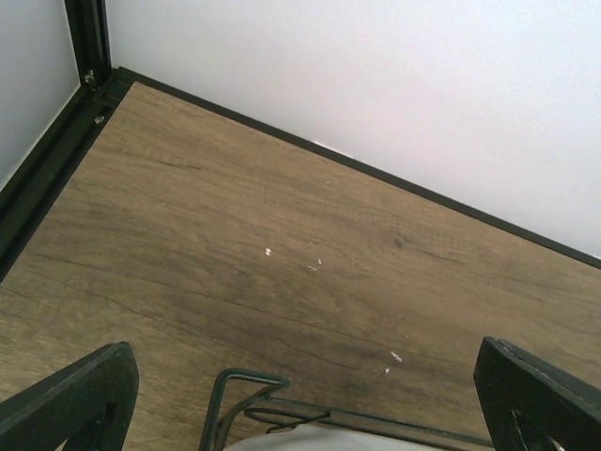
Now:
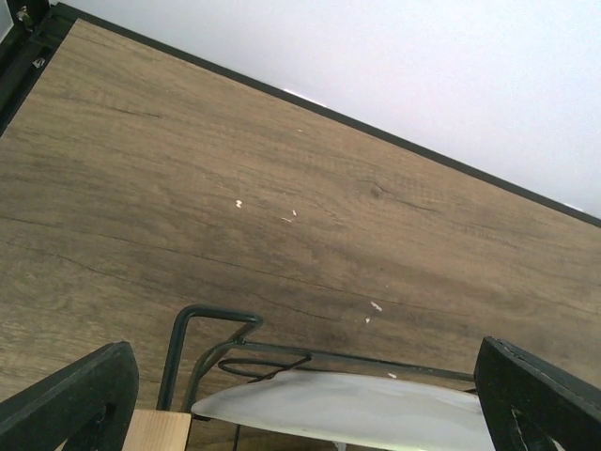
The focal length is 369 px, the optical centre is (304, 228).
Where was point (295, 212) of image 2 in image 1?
[320, 261]
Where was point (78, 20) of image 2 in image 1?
[135, 83]
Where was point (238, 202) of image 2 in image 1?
[268, 250]
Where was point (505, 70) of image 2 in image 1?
[527, 131]
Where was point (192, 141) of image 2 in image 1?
[227, 192]
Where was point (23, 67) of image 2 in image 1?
[86, 123]
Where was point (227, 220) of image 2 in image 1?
[257, 267]
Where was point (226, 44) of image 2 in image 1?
[263, 102]
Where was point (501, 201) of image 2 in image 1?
[526, 253]
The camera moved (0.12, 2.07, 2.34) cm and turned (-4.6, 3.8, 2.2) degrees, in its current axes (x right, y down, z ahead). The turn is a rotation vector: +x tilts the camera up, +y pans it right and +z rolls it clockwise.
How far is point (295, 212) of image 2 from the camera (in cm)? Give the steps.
Match in image 1: (320, 261)
Lens distortion: small
With the camera's turn undone = (320, 261) rotated by (4.6, -3.8, -2.2) degrees = (296, 231)
Parallax in y = 231 − 212 = 19 px
Pixels from centre = 231 − 228 = 3 px
Depth = (focal length × move down − pixels from centre × move ahead) / parallax = (369 × 2.07 − 3 × 2.34) / 19 = (763.83 − 7.02) / 19 = 756.81 / 19 = 39.8 cm
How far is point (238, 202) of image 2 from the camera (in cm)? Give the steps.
Match in image 1: (268, 250)
Lens distortion: small
With the camera's turn undone = (268, 250) rotated by (4.6, -3.8, -2.2) degrees = (243, 222)
Parallax in y = 222 − 202 = 20 px
Pixels from centre = 222 − 228 = -6 px
Depth = (focal length × move down − pixels from centre × move ahead) / parallax = (369 × 2.07 − (-6) × 2.34) / 20 = (763.83 − (-14.04)) / 20 = 777.87 / 20 = 38.9 cm
